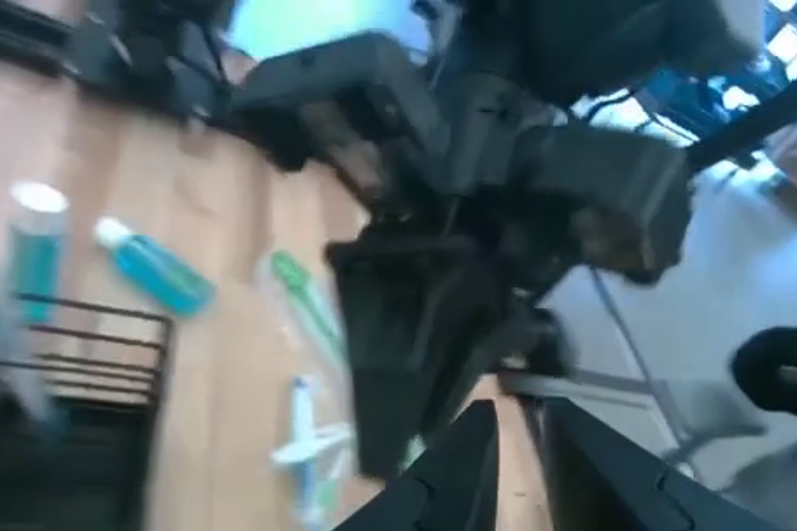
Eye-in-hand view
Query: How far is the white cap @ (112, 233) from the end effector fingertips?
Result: roughly 41.4 centimeters
